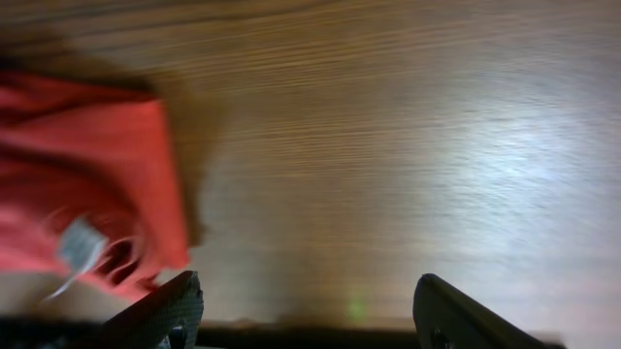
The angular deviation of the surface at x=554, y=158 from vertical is 90 degrees.
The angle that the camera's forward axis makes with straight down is 36 degrees.
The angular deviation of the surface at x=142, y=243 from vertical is 1 degree.
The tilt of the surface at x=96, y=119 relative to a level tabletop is 24 degrees.
